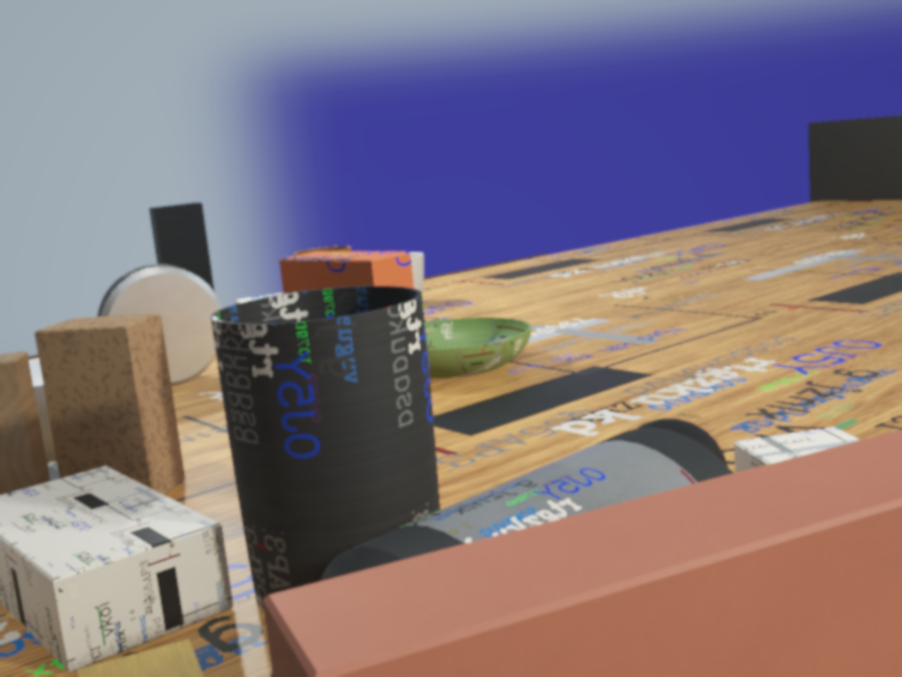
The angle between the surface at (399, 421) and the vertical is 1 degree.
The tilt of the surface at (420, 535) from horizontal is 2 degrees.
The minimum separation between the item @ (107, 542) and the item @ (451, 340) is 253 millimeters.
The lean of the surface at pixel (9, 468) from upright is 0 degrees.
